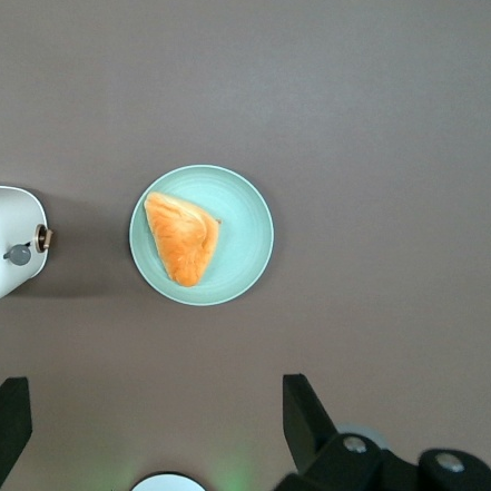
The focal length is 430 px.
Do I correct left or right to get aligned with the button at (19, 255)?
Hmm, left.
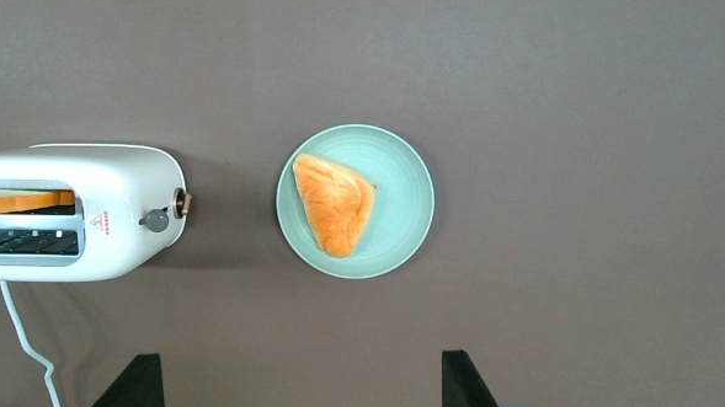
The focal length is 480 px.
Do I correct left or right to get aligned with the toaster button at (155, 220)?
Hmm, left.
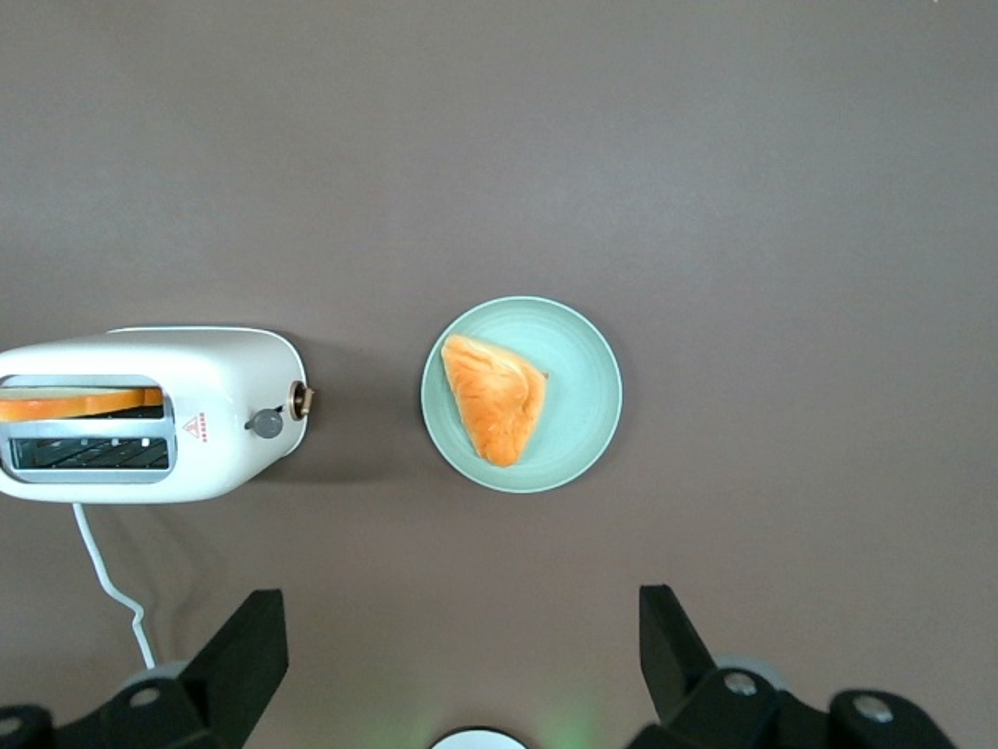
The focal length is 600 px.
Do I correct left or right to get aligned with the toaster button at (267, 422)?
Hmm, left.
